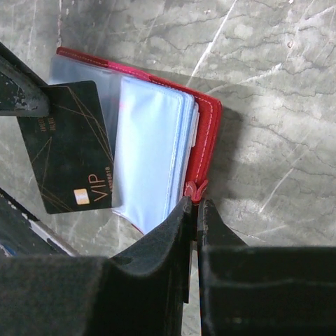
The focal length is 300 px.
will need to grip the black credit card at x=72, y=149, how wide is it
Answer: About 5.3 centimetres.
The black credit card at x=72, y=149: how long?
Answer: About 8.3 centimetres.
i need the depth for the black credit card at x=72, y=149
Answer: About 19.5 centimetres.
